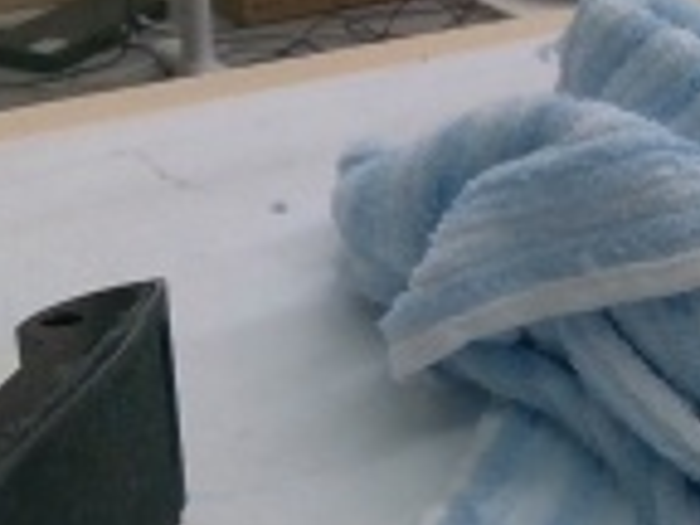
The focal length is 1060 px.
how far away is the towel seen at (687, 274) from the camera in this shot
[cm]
About 19.3 centimetres.
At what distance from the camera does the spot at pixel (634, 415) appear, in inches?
I'd estimate 8.2 inches.
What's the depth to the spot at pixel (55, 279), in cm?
Looks like 30.4 centimetres.
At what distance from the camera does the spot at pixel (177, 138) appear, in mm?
387 millimetres.
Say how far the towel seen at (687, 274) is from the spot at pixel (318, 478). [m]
About 0.092 metres, straight-line.
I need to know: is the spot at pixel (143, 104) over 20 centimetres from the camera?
Yes.
